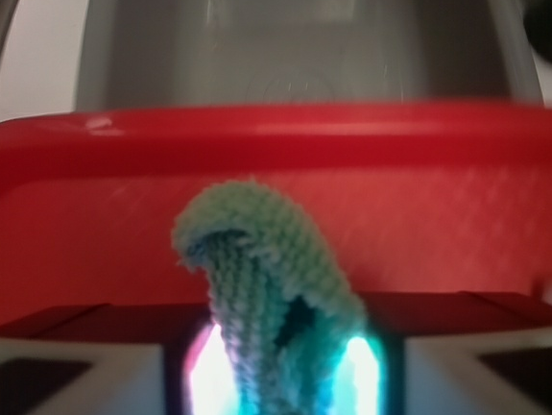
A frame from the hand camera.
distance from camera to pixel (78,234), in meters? Approx. 0.106 meters.
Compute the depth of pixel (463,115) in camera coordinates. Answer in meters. Approx. 0.099 meters.
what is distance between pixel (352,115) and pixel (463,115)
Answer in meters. Approx. 0.036 meters.
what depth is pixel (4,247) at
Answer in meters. Approx. 0.106 meters.
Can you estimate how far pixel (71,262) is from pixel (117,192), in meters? Approx. 0.029 meters.
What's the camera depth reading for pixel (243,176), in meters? Approx. 0.108 meters.
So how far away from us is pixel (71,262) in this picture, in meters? Approx. 0.105 meters.
